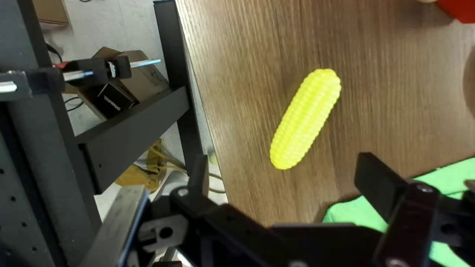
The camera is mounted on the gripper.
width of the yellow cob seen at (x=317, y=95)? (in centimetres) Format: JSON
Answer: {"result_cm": 3.3}
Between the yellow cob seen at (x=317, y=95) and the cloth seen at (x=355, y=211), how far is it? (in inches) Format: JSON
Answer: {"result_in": 5.2}
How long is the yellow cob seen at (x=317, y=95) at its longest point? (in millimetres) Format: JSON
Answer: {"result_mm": 94}
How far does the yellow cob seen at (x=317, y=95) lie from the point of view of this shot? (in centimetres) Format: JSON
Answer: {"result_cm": 21.8}
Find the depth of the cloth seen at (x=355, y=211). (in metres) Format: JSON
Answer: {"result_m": 0.270}
